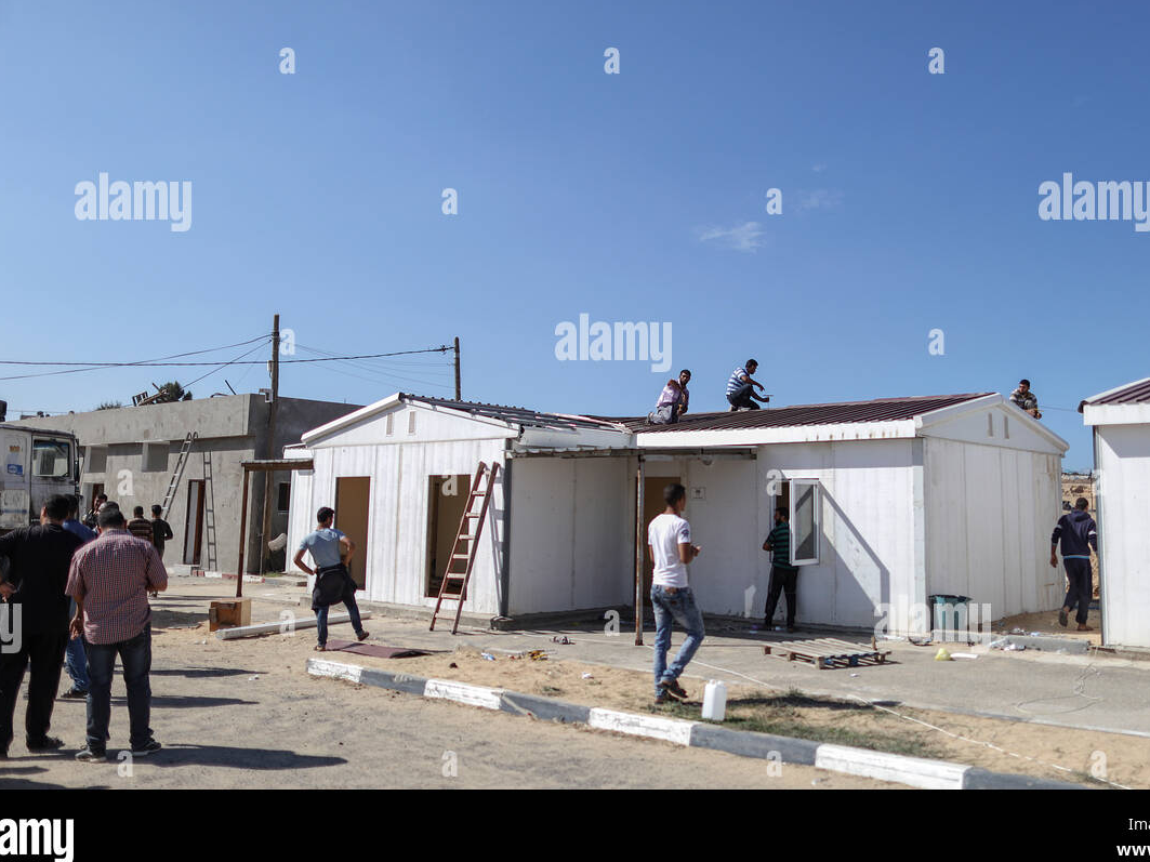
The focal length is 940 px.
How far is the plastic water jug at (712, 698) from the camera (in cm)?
744.5
